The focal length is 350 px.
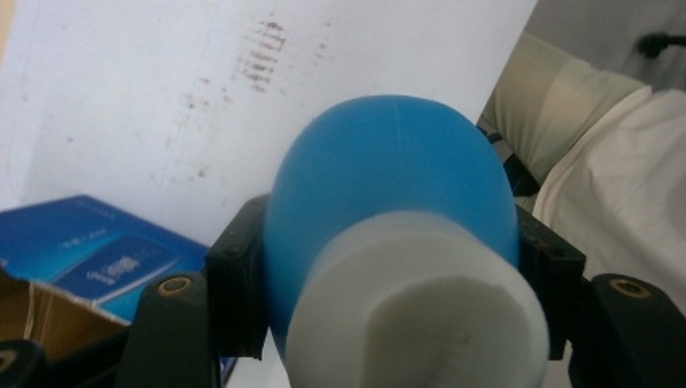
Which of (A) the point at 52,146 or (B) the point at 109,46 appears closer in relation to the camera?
(B) the point at 109,46

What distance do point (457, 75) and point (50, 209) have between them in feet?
1.439

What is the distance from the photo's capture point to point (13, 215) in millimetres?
319

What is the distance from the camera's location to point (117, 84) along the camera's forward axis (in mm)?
388

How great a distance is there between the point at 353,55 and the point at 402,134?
318 mm

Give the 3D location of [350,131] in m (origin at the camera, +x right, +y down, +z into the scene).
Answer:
(0.002, -0.015, 0.083)

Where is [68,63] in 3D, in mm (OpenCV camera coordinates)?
(-304, -145, 386)

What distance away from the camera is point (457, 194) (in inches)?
3.04

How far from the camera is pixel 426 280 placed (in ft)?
0.175

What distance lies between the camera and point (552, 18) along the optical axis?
3.081ft

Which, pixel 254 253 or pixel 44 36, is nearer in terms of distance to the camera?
pixel 254 253

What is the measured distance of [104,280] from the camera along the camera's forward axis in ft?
0.944

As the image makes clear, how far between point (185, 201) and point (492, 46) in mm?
379

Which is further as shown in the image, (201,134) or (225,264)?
(201,134)

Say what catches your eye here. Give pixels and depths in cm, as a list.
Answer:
- bottle [389, 186]: 7.5 cm
- blue carton [97, 256]: 31.4 cm
- white desk sheet [122, 97]: 39.0 cm

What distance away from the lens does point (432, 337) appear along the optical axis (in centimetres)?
5.5

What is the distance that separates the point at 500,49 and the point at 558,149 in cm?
22.2

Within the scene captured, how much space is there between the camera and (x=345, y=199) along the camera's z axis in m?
0.076
